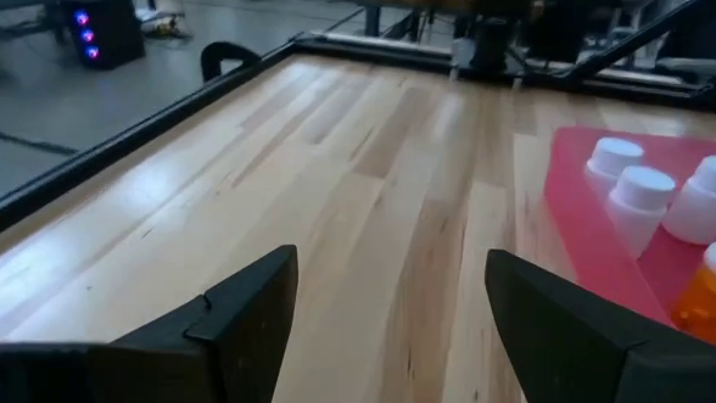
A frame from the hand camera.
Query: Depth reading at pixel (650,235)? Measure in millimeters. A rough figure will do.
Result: about 312 millimeters
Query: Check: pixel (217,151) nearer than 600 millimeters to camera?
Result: yes
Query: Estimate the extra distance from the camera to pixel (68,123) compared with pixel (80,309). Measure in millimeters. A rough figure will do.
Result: about 2113 millimeters
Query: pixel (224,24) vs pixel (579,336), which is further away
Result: pixel (224,24)
